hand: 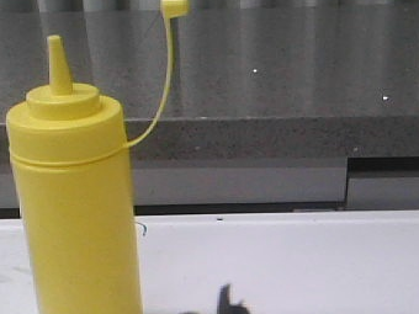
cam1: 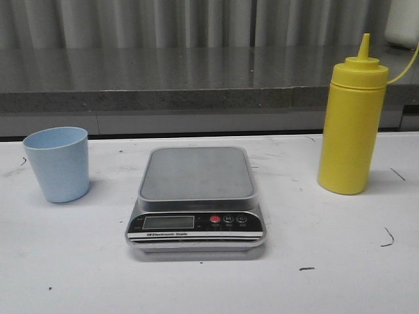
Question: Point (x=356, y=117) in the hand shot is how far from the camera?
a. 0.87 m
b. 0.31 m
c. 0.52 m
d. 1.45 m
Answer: c

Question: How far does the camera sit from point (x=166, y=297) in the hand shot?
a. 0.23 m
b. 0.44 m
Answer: b

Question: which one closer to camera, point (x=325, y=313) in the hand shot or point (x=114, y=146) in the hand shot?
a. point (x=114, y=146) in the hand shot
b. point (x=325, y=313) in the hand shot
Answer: a

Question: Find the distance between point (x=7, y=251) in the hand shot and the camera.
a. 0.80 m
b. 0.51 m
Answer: b

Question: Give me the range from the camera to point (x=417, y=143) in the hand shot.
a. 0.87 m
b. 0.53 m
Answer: b

